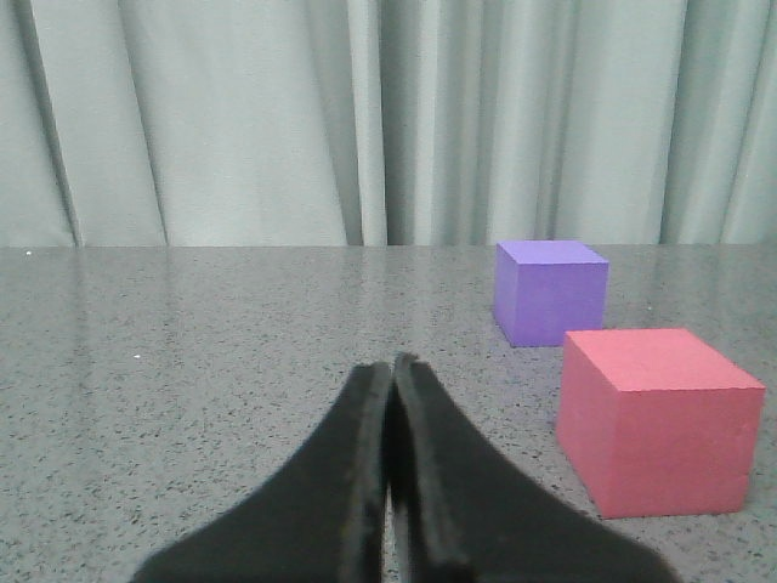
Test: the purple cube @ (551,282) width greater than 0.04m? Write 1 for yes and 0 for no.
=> 1
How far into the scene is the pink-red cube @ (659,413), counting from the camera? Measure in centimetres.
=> Its depth is about 23.5cm.
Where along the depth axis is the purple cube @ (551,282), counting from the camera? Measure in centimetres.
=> About 39.5cm from the camera.
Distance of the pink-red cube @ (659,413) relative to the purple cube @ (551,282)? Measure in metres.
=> Just about 0.166m.
